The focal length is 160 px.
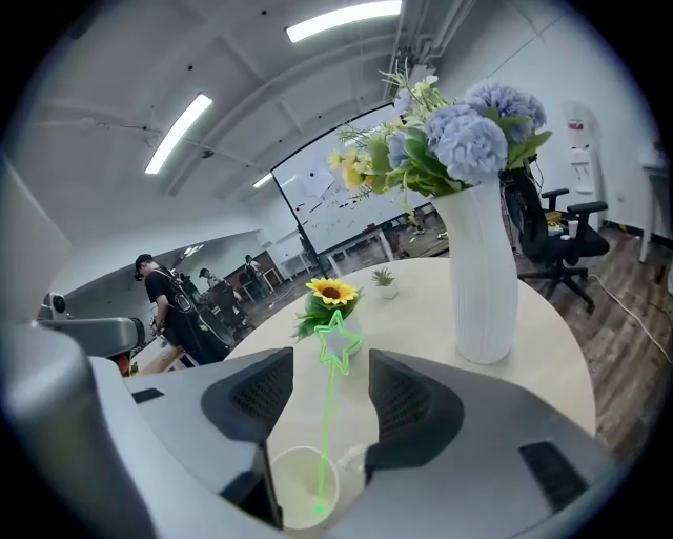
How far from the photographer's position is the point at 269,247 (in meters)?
4.731

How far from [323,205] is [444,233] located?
236.6 cm

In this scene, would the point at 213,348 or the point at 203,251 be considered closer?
the point at 213,348

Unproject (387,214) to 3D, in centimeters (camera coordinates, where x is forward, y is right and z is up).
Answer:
(119.1, 42.9, 45.7)

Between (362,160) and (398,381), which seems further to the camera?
(362,160)

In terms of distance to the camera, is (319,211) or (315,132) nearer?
(319,211)

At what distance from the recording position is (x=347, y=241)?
1335 mm

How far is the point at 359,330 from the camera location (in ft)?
1.031

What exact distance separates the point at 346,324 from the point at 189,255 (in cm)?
522.6

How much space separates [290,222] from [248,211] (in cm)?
145.9

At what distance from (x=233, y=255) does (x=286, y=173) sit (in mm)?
4099

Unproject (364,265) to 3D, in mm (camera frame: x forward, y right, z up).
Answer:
(3150, 614, 113)

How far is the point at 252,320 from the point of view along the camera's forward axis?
339.1 cm

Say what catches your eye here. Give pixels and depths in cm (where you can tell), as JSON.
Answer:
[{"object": "thin green star stick", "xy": [337, 348], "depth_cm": 29.9}, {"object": "cup", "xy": [303, 487]}]

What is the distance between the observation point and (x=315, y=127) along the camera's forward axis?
2981 mm

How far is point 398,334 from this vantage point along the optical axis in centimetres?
31.0

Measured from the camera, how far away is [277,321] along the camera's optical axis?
680 millimetres

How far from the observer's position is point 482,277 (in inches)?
5.09
